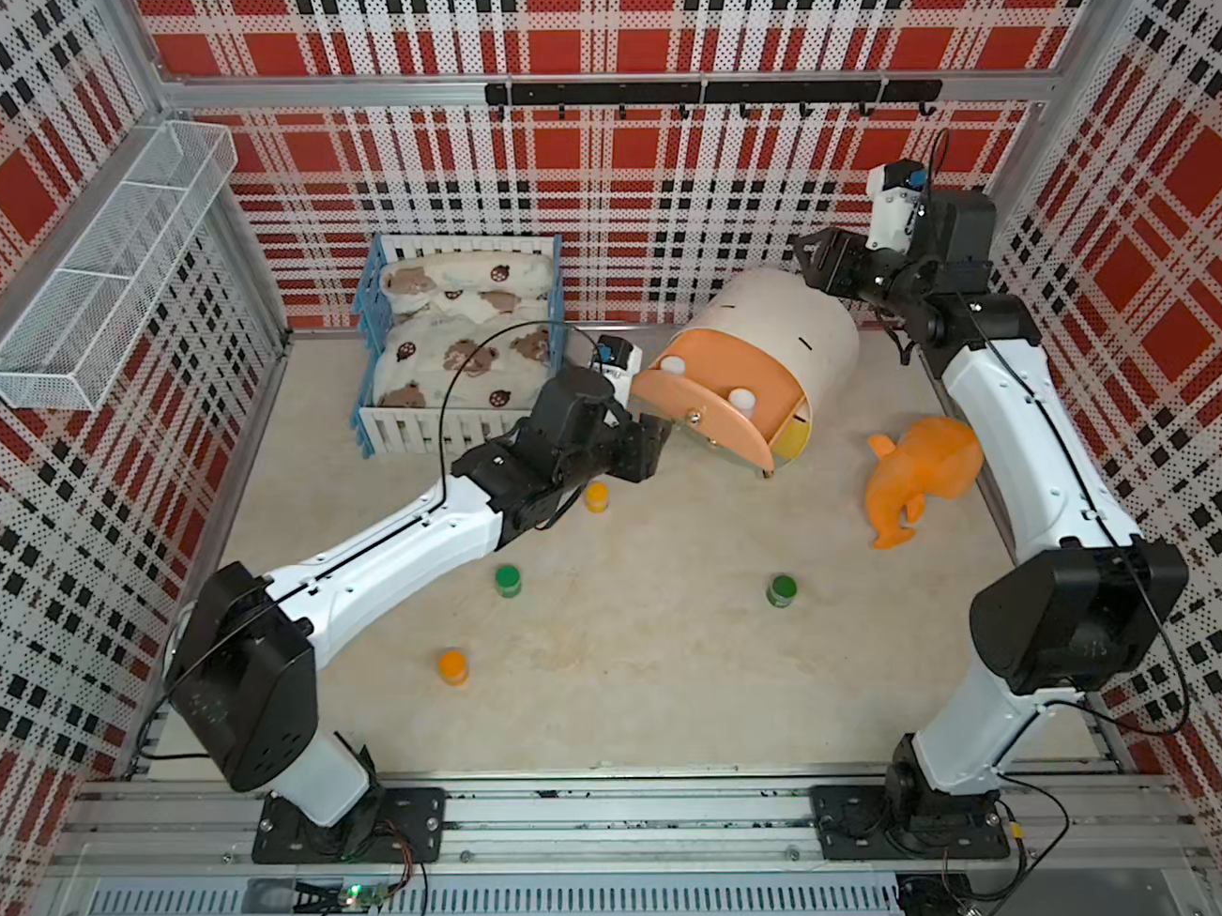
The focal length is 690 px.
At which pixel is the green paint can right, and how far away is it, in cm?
(783, 592), 89.7 cm
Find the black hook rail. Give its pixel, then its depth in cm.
(499, 97), 89.8 cm
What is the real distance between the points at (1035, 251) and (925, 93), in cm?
29.5
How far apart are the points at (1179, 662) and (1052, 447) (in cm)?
49.5
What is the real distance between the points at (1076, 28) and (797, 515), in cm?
72.3
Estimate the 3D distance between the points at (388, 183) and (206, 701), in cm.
81.4
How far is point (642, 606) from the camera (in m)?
0.917
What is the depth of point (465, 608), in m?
0.911
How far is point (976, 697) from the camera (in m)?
0.571
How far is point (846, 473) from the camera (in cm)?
105.1
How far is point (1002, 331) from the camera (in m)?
0.563
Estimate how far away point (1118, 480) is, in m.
0.847
